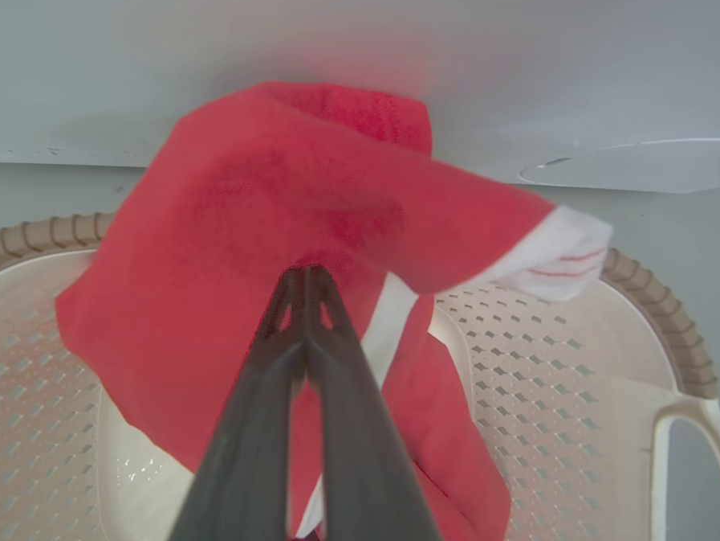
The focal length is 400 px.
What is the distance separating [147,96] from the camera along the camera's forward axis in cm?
13.5

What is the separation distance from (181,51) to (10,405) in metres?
0.177

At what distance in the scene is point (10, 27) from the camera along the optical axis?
0.092 m

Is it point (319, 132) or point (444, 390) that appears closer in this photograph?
point (319, 132)

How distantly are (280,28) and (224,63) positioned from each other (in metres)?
0.026

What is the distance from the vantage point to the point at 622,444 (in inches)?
7.51

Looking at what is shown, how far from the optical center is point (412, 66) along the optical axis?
117mm

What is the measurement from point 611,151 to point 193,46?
0.606 feet

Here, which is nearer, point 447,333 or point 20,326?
point 20,326

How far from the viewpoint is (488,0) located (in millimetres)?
89

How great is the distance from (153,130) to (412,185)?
13.4 centimetres

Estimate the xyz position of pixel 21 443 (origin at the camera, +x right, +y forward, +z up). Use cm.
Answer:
(-16.5, 17.4, -8.5)

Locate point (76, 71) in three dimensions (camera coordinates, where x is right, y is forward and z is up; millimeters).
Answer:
(-92, 115, 65)

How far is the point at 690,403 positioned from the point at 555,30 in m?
0.151

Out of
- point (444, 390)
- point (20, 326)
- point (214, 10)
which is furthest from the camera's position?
point (444, 390)

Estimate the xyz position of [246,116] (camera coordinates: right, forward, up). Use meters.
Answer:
(-0.028, 0.095, 0.038)

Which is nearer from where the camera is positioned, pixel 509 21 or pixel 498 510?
pixel 509 21

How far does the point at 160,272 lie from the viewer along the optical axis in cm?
11.0

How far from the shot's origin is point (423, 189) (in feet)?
0.307

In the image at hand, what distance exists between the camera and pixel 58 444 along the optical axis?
0.669 feet

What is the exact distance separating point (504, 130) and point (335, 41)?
91mm

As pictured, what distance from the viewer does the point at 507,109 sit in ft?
0.485

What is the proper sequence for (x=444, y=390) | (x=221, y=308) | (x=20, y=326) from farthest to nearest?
(x=444, y=390)
(x=20, y=326)
(x=221, y=308)
